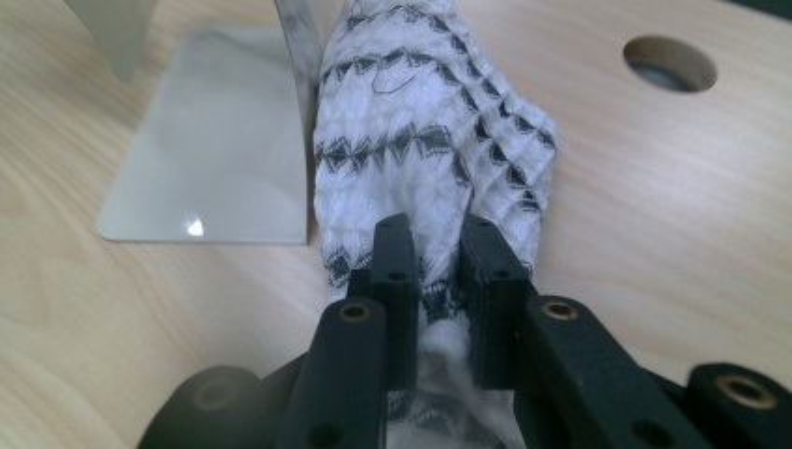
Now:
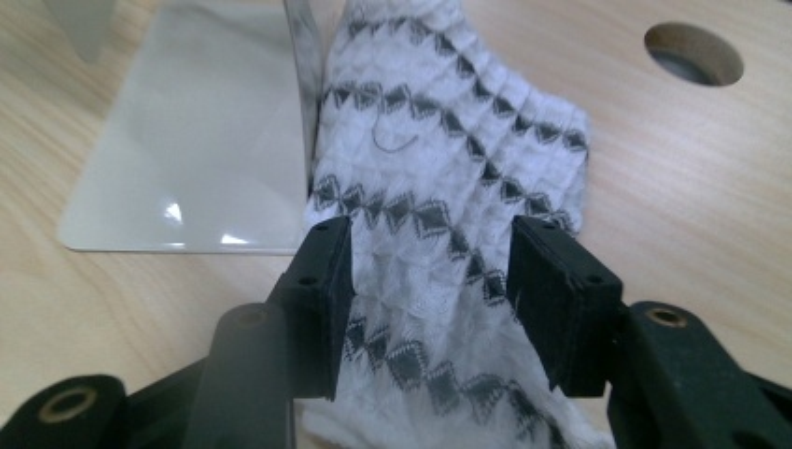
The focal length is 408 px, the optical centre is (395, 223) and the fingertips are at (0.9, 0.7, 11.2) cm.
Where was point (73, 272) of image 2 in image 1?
[109, 259]
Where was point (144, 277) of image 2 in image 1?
[168, 263]
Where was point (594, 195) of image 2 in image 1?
[568, 190]
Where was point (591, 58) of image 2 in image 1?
[571, 69]
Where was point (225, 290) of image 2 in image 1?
[237, 275]
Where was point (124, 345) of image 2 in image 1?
[150, 319]
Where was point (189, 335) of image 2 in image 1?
[206, 313]
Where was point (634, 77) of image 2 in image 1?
[611, 86]
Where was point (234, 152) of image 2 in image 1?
[244, 157]
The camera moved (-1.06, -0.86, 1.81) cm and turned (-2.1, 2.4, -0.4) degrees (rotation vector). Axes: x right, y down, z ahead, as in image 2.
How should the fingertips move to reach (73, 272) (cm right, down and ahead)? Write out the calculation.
Match in image 1: (109, 259)
Lens distortion: small
Without the rotation = (109, 259) rotated by (2.1, -2.4, 0.4) degrees = (83, 243)
Parallax in y = 243 - 272 = -29 px
Pixels from centre = 243 - 223 = 20 px
Depth = (focal length × move down - pixels from centre × move ahead) / parallax = (408 × (-0.86) - 20 × 1.81) / (-29) = (-350.88 - 36.2) / (-29) = -387.08 / (-29) = 13.3 cm
Right of the camera = (x - centre x) × depth / focal length = (73 - 395) × 13.3 / 408 = -10.5 cm
Down from the camera = (y - centre y) × depth / focal length = (272 - 223) × 13.3 / 408 = 1.6 cm
From the fingertips = (right, down, depth) - fingertips = (-10.5, 1.6, 13.3) - (0.9, 0.7, 11.2) = (-11.4, 0.9, 2.1) cm
Between the fingers? no
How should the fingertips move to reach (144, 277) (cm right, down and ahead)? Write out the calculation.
Match in image 1: (168, 263)
Lens distortion: small
Without the rotation = (168, 263) rotated by (2.1, -2.4, 0.4) degrees = (146, 247)
Parallax in y = 247 - 277 = -30 px
Pixels from centre = 247 - 223 = 24 px
Depth = (focal length × move down - pixels from centre × move ahead) / parallax = (408 × (-0.86) - 24 × 1.81) / (-30) = (-350.88 - 43.44) / (-30) = -394.32 / (-30) = 13.1 cm
Right of the camera = (x - centre x) × depth / focal length = (144 - 395) × 13.1 / 408 = -8.1 cm
Down from the camera = (y - centre y) × depth / focal length = (277 - 223) × 13.1 / 408 = 1.7 cm
From the fingertips = (right, down, depth) - fingertips = (-8.1, 1.7, 13.1) - (0.9, 0.7, 11.2) = (-9.0, 1.0, 1.9) cm
Between the fingers? no
